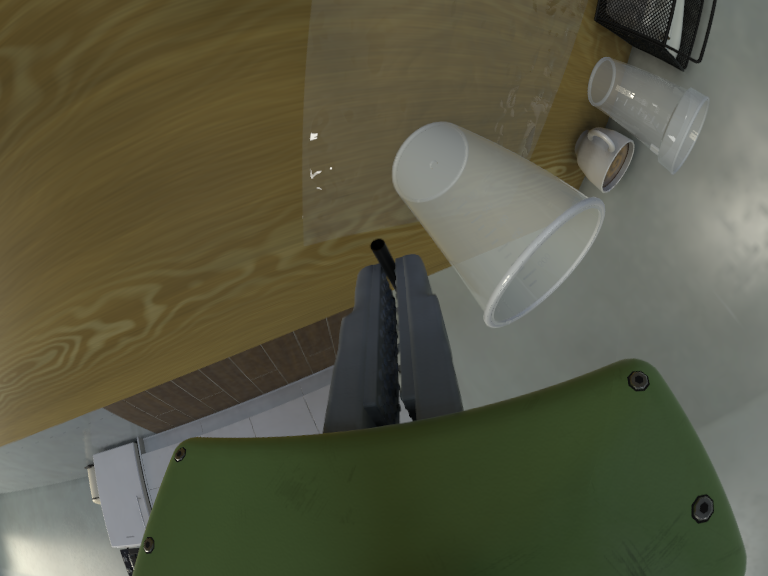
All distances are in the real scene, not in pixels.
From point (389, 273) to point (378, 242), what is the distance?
0.016m

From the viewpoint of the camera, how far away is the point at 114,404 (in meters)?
1.227

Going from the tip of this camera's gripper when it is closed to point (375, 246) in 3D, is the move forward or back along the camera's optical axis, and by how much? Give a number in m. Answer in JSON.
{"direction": "back", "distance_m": 0.031}

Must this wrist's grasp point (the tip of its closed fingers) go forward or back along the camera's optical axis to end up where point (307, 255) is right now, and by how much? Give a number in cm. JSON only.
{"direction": "forward", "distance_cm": 9.9}

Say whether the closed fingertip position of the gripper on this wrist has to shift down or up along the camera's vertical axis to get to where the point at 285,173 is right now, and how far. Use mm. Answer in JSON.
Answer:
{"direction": "up", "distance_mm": 62}

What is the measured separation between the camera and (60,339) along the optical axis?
0.148m

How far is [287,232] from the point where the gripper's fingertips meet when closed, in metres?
0.110

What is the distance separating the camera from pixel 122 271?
0.157 m

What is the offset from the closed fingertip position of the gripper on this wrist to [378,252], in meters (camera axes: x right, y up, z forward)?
(-0.007, 0.000, -0.035)

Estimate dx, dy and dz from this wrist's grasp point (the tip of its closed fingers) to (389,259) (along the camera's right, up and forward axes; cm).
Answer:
(-0.3, -0.2, -2.9)

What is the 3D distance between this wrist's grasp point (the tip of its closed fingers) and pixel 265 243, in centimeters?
11.8

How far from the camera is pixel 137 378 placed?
0.233m

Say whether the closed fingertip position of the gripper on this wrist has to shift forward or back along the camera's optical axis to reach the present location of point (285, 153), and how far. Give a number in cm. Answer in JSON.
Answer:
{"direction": "forward", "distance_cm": 2.4}

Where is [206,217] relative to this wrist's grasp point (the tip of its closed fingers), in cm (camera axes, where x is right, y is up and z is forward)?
(-12.3, 3.4, 2.6)

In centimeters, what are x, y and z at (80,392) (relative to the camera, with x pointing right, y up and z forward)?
(-33.4, -11.5, 19.4)

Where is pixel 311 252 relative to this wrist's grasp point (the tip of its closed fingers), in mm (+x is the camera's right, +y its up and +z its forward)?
(-66, 17, 99)

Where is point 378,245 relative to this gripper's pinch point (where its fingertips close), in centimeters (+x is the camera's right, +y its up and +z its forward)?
(-0.7, 0.4, -3.0)

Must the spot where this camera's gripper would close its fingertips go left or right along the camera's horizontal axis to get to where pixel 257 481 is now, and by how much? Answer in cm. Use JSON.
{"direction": "left", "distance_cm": 2.8}
